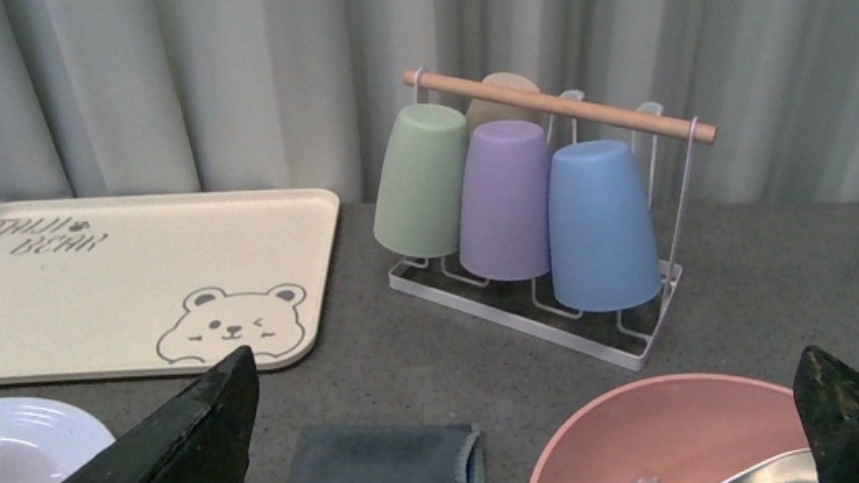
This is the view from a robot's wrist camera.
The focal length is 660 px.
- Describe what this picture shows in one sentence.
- Two dark gripper fingers reach over a grey speckled surface with a cream bear tray, upside-down pastel cups on a white rack, a folded grey cloth, a pink bowl and part of a white dish, with a pale curtain behind.
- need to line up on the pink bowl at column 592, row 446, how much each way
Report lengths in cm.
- 6.0 centimeters to the right and 20.4 centimeters down, roughly.
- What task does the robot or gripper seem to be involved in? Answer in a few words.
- Tidying or handling tableware
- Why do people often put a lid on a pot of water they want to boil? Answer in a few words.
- To heat it faster
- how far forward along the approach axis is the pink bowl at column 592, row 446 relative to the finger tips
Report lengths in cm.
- Roughly 15.9 centimeters.
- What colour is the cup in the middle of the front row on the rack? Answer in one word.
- Purple
